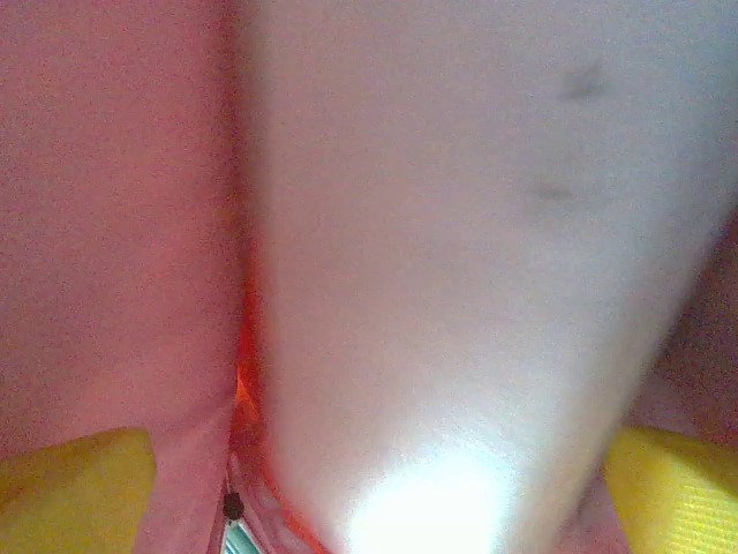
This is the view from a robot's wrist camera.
Find the depth of the spot at pixel (x=329, y=402). Roughly is fine. Say it as you would aloud.
thirteen centimetres
Range to the spot at pixel (x=104, y=337)? Roughly is fine. Say it as you would aloud.
eleven centimetres
If you stretched a string from the spot at pixel (x=329, y=402) straight to the spot at pixel (x=167, y=239), how long would it be? Roughly is fine. Say it as you would aloud.
six centimetres
Which of the spot at pixel (x=429, y=257) and the spot at pixel (x=167, y=239) is the camera farther from?
the spot at pixel (x=167, y=239)
At what distance from the camera does the spot at pixel (x=22, y=210) appear? Roughly is fine. Say it as you would aloud.
nine centimetres
